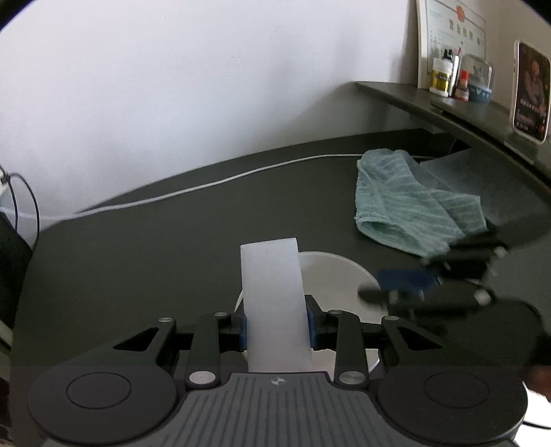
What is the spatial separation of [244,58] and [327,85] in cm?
17.2

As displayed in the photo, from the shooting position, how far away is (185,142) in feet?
1.295

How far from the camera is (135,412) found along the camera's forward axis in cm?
4.2

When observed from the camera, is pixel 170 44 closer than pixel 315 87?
Yes

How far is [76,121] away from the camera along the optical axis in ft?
0.912

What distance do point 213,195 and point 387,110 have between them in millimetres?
452

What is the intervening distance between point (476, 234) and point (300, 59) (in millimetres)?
408

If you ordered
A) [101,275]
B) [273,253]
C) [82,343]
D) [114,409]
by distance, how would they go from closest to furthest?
[114,409], [273,253], [82,343], [101,275]

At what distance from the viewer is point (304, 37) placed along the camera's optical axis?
34.5 centimetres

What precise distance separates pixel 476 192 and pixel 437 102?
19.0cm

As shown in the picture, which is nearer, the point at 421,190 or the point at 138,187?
the point at 421,190

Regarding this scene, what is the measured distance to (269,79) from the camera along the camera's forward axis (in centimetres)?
38.1

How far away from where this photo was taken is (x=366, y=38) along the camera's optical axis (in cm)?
37.8

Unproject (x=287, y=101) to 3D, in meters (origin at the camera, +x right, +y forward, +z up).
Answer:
(0.014, 0.420, 0.257)

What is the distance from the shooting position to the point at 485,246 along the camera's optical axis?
130mm

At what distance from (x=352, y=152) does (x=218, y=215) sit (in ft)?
0.946

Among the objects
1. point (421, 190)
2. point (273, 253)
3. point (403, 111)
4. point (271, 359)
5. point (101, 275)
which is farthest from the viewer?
point (403, 111)

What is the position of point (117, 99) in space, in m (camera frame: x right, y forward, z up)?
(-0.252, 0.294, 0.221)

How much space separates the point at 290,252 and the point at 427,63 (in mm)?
612

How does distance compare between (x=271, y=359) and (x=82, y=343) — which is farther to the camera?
(x=82, y=343)

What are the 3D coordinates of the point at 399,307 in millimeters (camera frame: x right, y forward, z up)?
(71, 138, -39)

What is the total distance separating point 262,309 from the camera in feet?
0.388

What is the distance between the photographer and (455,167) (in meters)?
0.426
